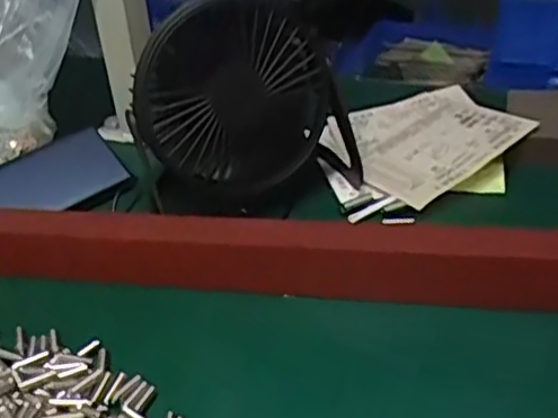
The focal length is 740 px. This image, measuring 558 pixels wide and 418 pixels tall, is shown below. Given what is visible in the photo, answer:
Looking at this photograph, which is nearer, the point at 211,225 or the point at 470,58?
the point at 211,225

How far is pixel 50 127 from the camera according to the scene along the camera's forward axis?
60.5cm

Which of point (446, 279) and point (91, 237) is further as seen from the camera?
point (91, 237)

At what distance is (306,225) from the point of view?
0.424m

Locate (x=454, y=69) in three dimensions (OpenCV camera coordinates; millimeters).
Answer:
(386, -307, 1648)

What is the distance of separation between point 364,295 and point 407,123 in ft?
0.646

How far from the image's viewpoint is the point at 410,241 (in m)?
0.401

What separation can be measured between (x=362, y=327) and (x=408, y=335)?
0.088ft

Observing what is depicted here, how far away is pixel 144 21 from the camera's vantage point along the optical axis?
0.563 meters

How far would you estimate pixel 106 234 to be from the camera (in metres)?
0.446

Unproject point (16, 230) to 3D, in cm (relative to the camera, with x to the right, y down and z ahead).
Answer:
(-16.6, 1.4, 45.8)

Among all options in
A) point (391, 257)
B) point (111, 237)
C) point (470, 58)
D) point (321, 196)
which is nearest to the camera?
point (391, 257)

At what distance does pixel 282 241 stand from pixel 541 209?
0.221m

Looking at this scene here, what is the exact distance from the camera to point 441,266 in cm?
39.8

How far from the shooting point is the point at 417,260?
1.314 ft

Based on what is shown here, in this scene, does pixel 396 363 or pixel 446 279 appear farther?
pixel 396 363

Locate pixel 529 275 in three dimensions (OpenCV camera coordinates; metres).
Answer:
(0.129, 0.034, 0.388)

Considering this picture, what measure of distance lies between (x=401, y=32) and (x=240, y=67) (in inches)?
51.05

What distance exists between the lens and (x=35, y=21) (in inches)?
22.09

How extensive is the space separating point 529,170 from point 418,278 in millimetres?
134

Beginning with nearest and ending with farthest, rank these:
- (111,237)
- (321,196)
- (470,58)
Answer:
1. (111,237)
2. (321,196)
3. (470,58)

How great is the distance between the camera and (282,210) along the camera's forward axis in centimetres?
51.9

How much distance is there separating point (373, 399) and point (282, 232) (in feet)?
0.443
